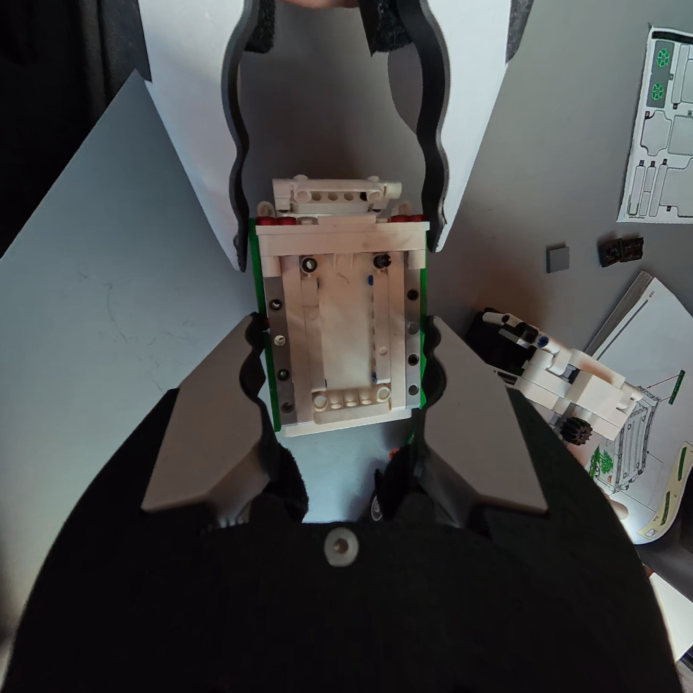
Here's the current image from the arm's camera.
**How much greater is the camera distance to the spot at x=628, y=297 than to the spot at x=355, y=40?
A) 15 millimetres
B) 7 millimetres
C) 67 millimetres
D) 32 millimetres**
C) 67 millimetres

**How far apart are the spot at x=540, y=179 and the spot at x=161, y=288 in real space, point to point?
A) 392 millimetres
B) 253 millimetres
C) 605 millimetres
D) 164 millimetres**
B) 253 millimetres

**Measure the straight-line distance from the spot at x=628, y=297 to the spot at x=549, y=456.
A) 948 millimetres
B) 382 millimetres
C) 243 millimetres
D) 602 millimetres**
C) 243 millimetres

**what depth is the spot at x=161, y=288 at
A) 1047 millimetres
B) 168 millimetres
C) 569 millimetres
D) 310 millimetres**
B) 168 millimetres

